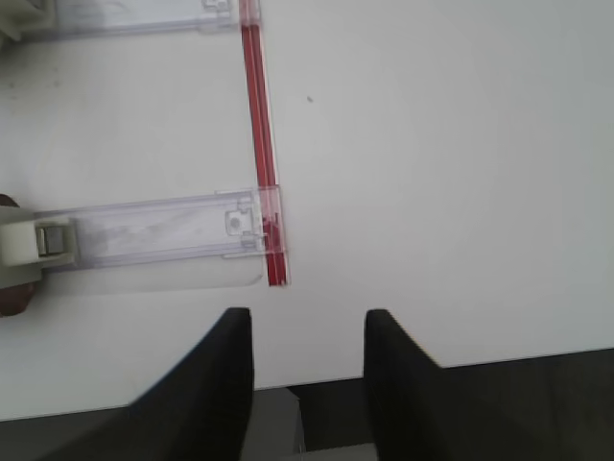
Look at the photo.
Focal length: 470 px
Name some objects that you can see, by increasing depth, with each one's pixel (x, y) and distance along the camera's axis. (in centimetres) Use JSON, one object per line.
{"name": "clear plastic rail", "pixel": [247, 223], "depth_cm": 26.3}
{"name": "red strip", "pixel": [250, 33], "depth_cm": 26.8}

